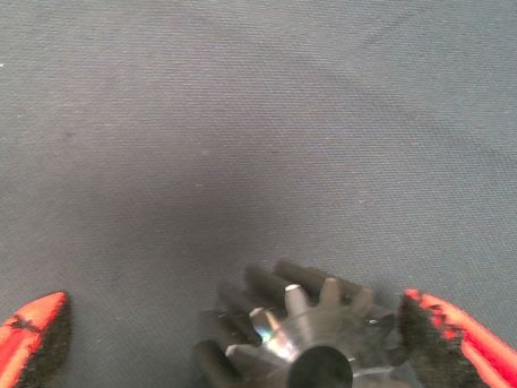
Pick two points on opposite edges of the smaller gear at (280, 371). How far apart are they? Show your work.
Actual span: about 3.9 cm
Endpoints: (211, 386), (396, 347)
Span in pixels = sqrt((396 - 211)^2 + (386 - 347)^2) = 189 px
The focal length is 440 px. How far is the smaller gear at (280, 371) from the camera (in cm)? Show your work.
Depth = focal length * actual span / span in pixels = 440 * 3.9 / 189 = 9.1 cm
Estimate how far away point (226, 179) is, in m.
0.110
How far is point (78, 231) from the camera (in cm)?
10.3
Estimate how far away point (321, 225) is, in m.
0.115
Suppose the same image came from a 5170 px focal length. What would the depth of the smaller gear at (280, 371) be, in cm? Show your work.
Depth = focal length * actual span / span in pixels = 5170 * 3.9 / 189 = 106.7 cm
